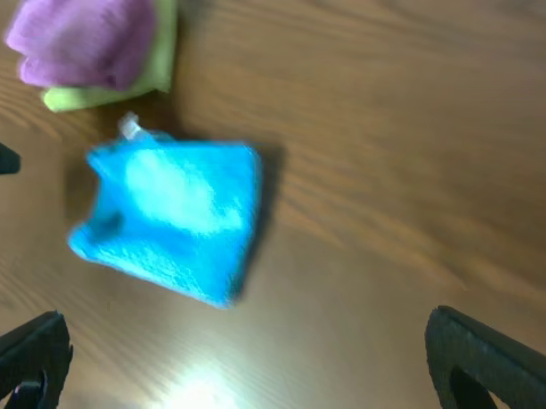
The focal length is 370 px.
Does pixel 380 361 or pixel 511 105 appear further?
pixel 511 105

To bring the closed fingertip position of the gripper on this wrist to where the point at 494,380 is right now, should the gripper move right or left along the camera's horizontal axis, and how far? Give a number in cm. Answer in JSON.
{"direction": "right", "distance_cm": 5.1}

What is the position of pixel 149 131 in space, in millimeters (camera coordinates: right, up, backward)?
(-131, 78, -380)

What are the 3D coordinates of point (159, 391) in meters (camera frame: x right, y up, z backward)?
(-0.093, -0.154, -0.296)

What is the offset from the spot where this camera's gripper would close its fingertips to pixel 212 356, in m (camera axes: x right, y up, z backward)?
(-0.041, -0.088, -0.200)

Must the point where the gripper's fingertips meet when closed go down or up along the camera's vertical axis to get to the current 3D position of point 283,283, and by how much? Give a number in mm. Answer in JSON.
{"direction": "down", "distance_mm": 29}

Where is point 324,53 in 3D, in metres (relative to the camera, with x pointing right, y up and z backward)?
(0.049, 0.144, -0.357)

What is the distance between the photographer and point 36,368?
0.254ft

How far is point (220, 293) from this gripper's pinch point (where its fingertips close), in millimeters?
197

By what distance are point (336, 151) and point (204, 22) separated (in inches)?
8.87

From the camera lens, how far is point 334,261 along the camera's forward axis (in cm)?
29.5

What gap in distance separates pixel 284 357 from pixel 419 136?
0.673 ft

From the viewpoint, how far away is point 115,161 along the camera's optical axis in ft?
1.018

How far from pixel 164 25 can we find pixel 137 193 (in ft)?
0.657

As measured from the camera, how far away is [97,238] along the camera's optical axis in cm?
30.2

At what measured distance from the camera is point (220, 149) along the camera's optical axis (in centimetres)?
29.3

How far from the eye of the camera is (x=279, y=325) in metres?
0.290

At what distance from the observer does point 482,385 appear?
82 mm

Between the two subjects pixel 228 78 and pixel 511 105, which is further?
pixel 228 78

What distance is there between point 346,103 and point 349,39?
70 millimetres

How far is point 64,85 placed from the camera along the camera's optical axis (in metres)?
0.391

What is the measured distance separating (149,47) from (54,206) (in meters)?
0.201

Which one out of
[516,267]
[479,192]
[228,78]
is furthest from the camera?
[228,78]

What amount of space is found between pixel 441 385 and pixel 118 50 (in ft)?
1.205

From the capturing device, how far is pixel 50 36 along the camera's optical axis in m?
0.341

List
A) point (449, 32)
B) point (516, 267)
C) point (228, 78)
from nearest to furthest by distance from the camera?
point (516, 267) < point (449, 32) < point (228, 78)

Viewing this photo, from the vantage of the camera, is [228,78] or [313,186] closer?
[313,186]
